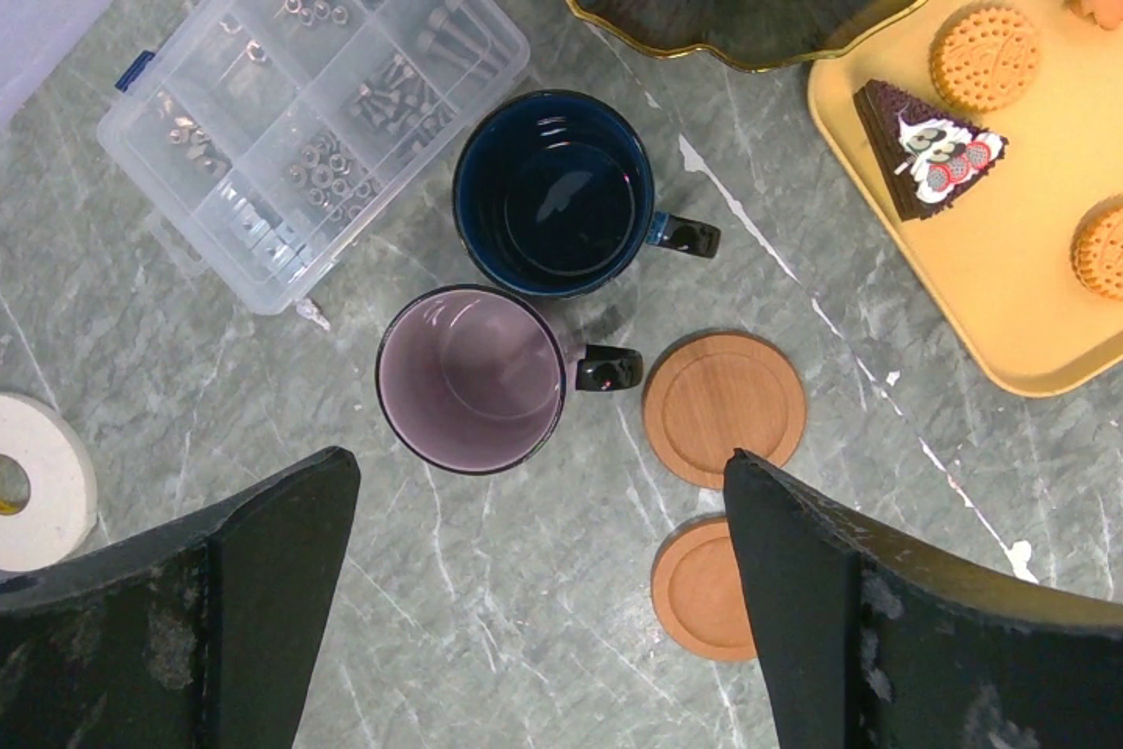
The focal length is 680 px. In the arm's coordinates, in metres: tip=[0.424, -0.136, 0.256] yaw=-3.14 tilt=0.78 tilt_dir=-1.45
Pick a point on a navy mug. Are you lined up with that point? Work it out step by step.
Navy mug: at (557, 217)
Where the gripper would land if lowered vertically: (593, 374)
Gap right in the image ~ -0.026 m
Gap up in the image ~ 0.079 m
Image right, in the arm's axes = (cos(yaw), sin(yaw)) = (cos(-3.14), sin(-3.14)) = (-1.000, -0.002)
Image up, in the arm's axes = (-sin(yaw), cos(yaw)) = (0.002, -1.000)
Move = gap right * image right + gap up * image up = -0.026 * (-1.000, -0.002) + 0.079 * (0.002, -1.000) = (0.026, -0.079) m
Target = tip + move = (0.424, -0.136) + (0.026, -0.079) = (0.450, -0.215) m
Distance to move = sqrt(0.026**2 + (-0.079)**2) = 0.083 m
Lined up (within 0.02 m)? 0.083 >= 0.02, so no
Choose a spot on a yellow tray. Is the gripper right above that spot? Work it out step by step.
Yellow tray: at (1108, 128)
Where the gripper would land if lowered vertically: (593, 374)
Gap right in the image ~ 0.253 m
Gap up in the image ~ 0.124 m
Image right, in the arm's axes = (cos(yaw), sin(yaw)) = (cos(-3.14), sin(-3.14)) = (-1.000, -0.002)
Image up, in the arm's axes = (-sin(yaw), cos(yaw)) = (0.002, -1.000)
Move = gap right * image right + gap up * image up = 0.253 * (-1.000, -0.002) + 0.124 * (0.002, -1.000) = (-0.253, -0.125) m
Target = tip + move = (0.424, -0.136) + (-0.253, -0.125) = (0.171, -0.261) m
Distance to move = sqrt((-0.253)**2 + (-0.125)**2) = 0.282 m
Lined up (within 0.02 m)? 0.282 >= 0.02, so no
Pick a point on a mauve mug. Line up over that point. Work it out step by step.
Mauve mug: at (479, 370)
Where the gripper would land if lowered vertically: (593, 374)
Gap right in the image ~ -0.071 m
Gap up in the image ~ -0.007 m
Image right, in the arm's axes = (cos(yaw), sin(yaw)) = (cos(-3.14), sin(-3.14)) = (-1.000, -0.002)
Image up, in the arm's axes = (-sin(yaw), cos(yaw)) = (0.002, -1.000)
Move = gap right * image right + gap up * image up = -0.071 * (-1.000, -0.002) + (-0.007) * (0.002, -1.000) = (0.071, 0.007) m
Target = tip + move = (0.424, -0.136) + (0.071, 0.007) = (0.495, -0.129) m
Distance to move = sqrt(0.071**2 + 0.007**2) = 0.071 m
Lined up before moving (within 0.02 m)? 0.071 >= 0.02, so no
